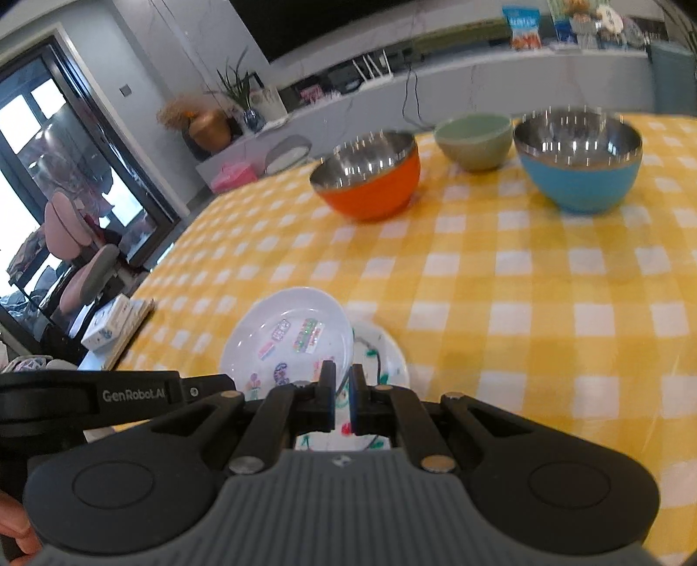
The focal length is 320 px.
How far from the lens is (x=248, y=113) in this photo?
6.187 feet

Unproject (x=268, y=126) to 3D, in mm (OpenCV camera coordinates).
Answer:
(-472, -1051, 1846)

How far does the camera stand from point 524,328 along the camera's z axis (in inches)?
7.76

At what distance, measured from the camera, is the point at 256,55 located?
63.97 inches

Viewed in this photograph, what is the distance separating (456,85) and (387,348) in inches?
60.93

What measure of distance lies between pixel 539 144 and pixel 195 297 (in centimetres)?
46.7

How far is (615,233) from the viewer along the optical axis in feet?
0.660

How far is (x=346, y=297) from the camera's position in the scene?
0.298 meters

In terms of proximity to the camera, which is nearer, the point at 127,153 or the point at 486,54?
the point at 486,54

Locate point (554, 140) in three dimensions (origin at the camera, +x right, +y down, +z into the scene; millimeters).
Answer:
(203, -146, 240)

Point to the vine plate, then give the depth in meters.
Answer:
[379,353], 0.216 meters

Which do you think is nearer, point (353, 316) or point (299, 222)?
point (353, 316)

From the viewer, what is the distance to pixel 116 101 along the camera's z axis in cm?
172.3

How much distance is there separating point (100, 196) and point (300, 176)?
102.77 inches

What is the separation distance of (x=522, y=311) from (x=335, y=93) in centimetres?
192.8

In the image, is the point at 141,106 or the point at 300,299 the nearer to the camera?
the point at 300,299

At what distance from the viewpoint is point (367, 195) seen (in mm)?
307

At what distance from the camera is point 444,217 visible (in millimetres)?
313
